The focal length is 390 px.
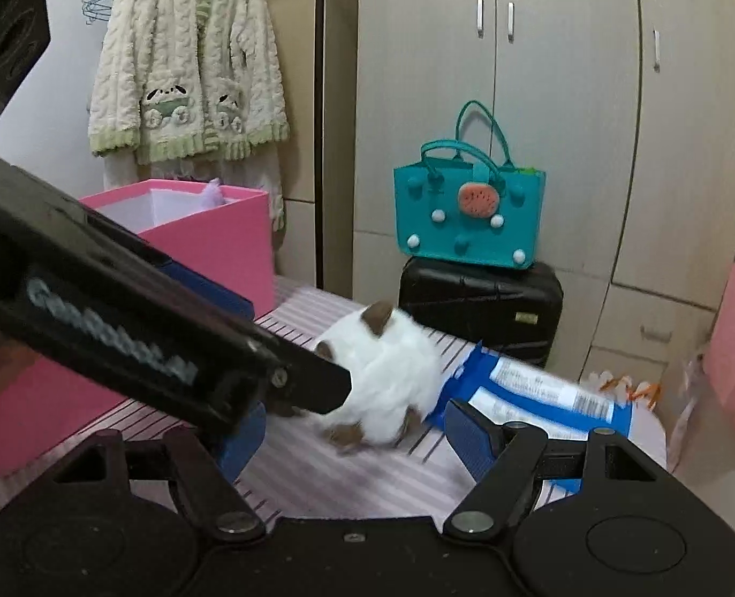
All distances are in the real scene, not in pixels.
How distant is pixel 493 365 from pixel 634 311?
83.3 cm

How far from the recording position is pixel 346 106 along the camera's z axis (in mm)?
1143

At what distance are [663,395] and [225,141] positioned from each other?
134.0 cm

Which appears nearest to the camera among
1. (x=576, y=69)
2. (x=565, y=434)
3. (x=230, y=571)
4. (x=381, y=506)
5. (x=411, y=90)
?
(x=230, y=571)

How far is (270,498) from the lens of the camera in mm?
182

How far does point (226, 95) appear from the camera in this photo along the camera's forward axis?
934 millimetres

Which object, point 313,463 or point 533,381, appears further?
point 533,381

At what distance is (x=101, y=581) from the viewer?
0.114 ft

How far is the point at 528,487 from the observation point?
67 mm

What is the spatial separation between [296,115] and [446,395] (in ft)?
3.645

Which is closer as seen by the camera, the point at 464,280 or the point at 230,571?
the point at 230,571

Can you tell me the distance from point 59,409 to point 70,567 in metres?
0.215

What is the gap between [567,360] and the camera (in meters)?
0.979

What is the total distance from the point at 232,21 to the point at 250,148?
15.53 inches

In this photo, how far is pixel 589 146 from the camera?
0.758 meters

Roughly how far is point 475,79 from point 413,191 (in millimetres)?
329

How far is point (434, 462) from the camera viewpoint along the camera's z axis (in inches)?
8.27

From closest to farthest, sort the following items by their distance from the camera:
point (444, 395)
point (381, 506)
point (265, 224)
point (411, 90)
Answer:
1. point (381, 506)
2. point (444, 395)
3. point (265, 224)
4. point (411, 90)

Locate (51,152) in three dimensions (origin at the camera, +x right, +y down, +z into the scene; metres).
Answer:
(-1.110, -0.539, 1.018)

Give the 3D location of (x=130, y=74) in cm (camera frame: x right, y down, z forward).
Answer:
(-53.7, -52.8, 69.7)

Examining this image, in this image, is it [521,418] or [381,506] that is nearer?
[381,506]

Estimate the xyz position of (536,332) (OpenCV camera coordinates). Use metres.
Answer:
(0.343, 0.066, 0.759)

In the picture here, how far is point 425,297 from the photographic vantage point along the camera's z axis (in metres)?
0.818
